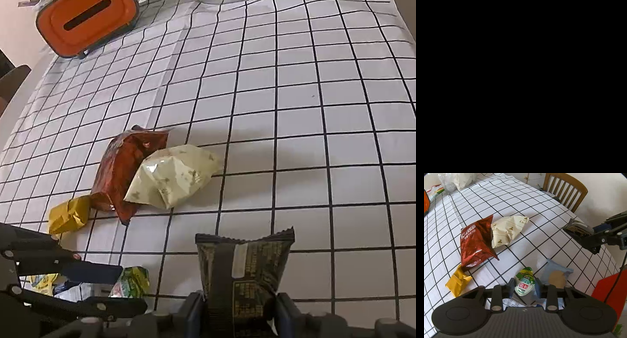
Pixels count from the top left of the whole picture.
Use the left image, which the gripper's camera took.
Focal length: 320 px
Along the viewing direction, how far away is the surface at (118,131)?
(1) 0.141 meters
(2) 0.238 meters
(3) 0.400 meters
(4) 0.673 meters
3

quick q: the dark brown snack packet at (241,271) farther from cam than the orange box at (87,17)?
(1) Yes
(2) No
2

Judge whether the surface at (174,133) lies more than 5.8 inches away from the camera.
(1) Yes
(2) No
1

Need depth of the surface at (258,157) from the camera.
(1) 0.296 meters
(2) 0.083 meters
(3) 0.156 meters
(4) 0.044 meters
1

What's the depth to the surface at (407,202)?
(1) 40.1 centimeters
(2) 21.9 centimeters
2

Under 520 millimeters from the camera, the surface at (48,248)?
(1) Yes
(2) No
1

